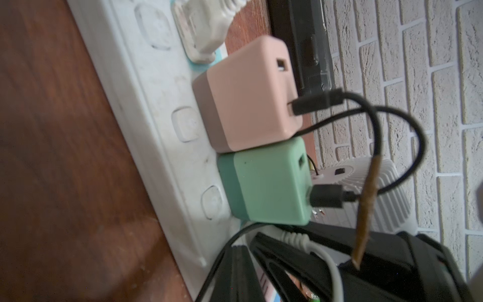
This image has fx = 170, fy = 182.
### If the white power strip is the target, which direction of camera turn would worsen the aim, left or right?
right

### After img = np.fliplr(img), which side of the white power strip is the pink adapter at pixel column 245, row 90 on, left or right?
left

